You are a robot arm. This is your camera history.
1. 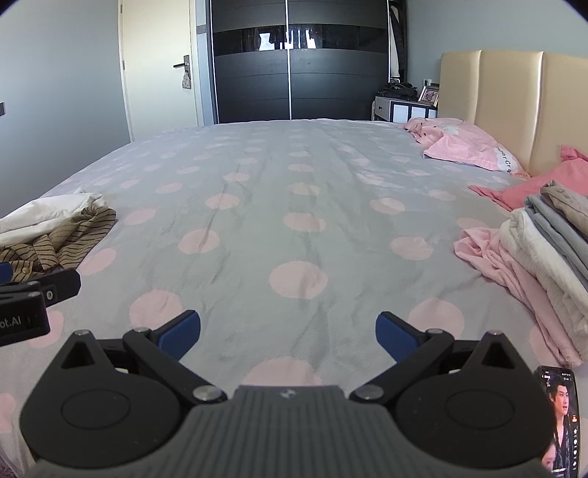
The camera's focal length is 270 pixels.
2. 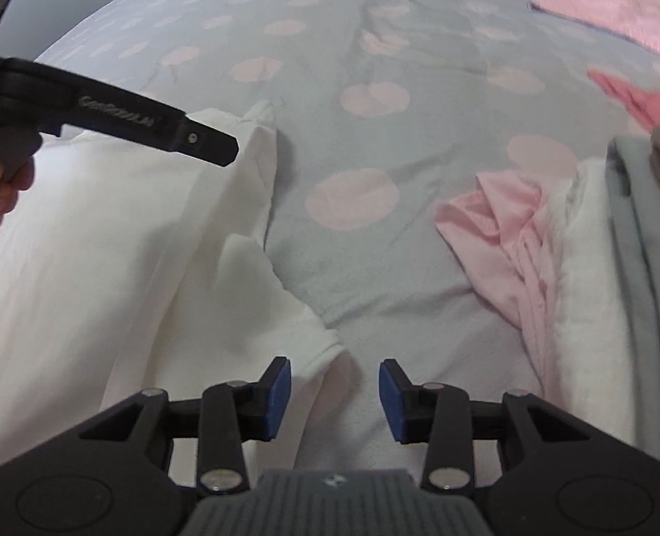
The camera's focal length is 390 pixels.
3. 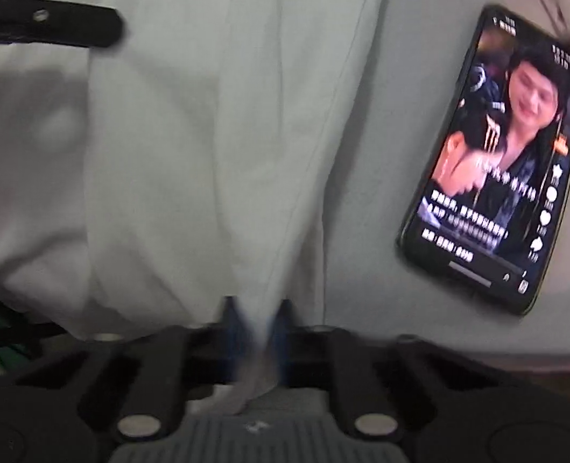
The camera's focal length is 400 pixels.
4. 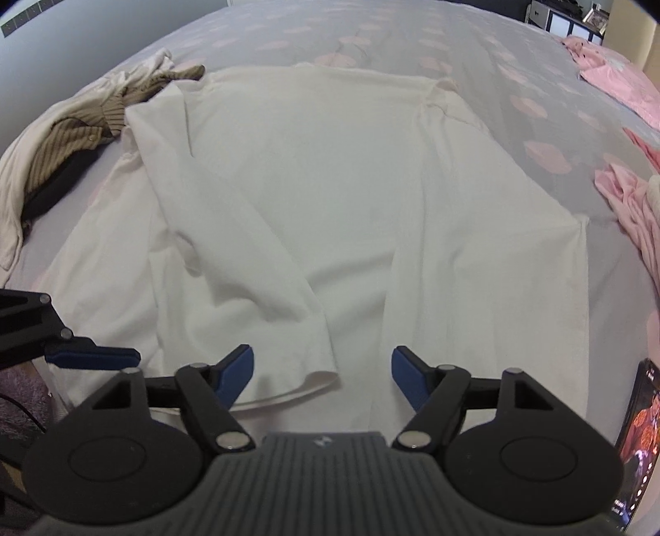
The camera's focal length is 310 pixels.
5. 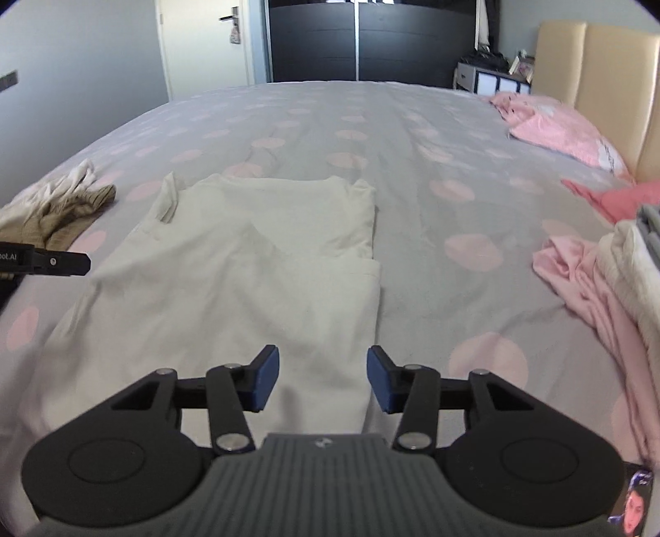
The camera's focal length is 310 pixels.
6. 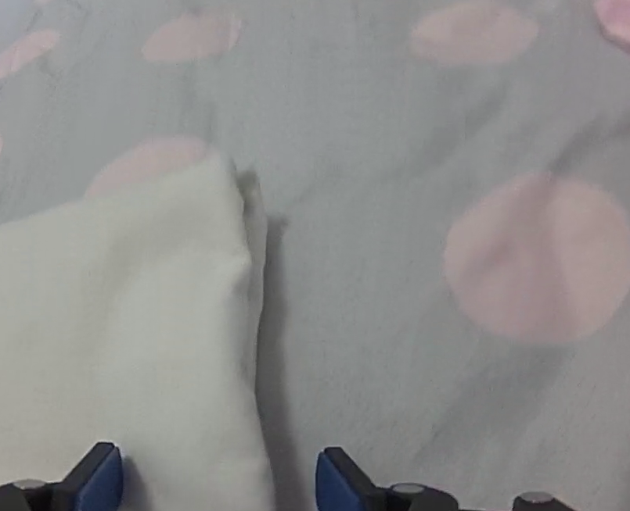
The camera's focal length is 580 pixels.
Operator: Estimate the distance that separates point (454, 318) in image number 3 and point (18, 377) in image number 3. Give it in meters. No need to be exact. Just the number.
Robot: 0.16
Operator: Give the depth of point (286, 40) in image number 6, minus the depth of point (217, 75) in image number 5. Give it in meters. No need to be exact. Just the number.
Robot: -1.78
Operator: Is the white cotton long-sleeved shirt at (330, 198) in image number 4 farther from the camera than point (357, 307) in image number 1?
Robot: No.
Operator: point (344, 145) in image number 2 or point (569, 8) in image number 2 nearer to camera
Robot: point (344, 145) in image number 2
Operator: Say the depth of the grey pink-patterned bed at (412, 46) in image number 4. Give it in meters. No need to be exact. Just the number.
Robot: 0.49
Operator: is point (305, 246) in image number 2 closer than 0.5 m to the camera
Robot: Yes.
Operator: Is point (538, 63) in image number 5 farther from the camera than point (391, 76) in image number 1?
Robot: No.
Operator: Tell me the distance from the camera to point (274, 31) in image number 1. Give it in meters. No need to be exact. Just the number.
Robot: 1.89
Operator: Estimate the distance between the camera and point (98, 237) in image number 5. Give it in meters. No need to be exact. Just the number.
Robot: 0.35
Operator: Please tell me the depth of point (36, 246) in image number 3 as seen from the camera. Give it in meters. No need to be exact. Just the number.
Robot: 0.18
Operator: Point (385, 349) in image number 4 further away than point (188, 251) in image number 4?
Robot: No.
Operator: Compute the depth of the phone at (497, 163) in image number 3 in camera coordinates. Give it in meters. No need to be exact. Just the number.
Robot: 0.16
